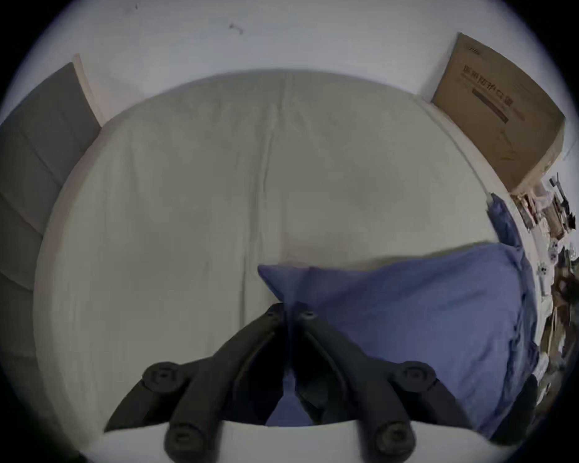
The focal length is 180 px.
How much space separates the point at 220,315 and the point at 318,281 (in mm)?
82

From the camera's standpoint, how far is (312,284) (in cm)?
13.1

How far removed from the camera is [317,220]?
0.537ft

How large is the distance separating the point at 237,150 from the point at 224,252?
0.440 ft

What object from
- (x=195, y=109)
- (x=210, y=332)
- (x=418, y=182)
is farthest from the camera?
(x=195, y=109)

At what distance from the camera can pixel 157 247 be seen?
140mm

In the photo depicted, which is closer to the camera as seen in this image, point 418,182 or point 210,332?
point 210,332

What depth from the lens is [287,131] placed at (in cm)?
22.5

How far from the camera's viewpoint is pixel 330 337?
0.07 m

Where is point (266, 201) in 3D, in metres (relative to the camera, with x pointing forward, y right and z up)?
(0.169, -0.022, 0.029)

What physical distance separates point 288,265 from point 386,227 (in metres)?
0.11

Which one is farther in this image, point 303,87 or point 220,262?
point 303,87

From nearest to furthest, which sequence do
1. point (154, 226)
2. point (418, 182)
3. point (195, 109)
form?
1. point (154, 226)
2. point (418, 182)
3. point (195, 109)

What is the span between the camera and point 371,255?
152 mm

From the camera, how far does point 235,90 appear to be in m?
0.31

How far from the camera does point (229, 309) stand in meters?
0.12

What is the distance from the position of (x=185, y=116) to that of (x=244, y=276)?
12.76 inches

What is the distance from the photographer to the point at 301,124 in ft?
0.78

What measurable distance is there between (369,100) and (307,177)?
0.35 meters

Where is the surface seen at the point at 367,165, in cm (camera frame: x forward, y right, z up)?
(20.4, 10.0, 8.5)

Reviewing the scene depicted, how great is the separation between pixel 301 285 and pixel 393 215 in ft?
0.42

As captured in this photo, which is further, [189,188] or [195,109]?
[195,109]

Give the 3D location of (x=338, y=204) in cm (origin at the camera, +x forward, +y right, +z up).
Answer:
(17.3, 5.0, 2.7)
